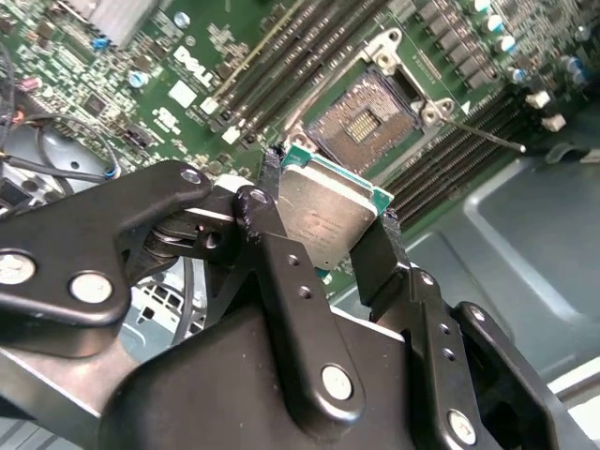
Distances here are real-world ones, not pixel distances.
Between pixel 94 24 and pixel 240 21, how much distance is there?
8.2cm

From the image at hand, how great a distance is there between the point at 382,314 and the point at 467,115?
0.583 ft

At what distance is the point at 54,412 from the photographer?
59 millimetres

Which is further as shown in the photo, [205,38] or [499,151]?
[499,151]

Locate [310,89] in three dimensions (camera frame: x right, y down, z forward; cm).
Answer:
(0.7, -8.3, 23.0)

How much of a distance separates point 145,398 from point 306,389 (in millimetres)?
25

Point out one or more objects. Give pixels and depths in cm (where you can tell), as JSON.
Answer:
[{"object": "cpu", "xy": [324, 217], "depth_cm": 14.8}, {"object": "thin metal lever", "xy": [487, 138]}]

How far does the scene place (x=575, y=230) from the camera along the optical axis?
0.631 feet

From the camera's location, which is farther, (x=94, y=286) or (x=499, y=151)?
(x=499, y=151)

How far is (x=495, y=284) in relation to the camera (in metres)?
0.201

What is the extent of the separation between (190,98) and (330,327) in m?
0.202

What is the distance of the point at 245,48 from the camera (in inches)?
8.66

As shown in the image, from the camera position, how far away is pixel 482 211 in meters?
0.252

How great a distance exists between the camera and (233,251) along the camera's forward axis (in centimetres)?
11.2

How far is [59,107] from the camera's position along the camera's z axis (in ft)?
0.773

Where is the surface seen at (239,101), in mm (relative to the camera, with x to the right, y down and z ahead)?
(-37, -76, 231)

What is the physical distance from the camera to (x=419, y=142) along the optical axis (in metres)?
0.246

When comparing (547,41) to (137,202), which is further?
(547,41)
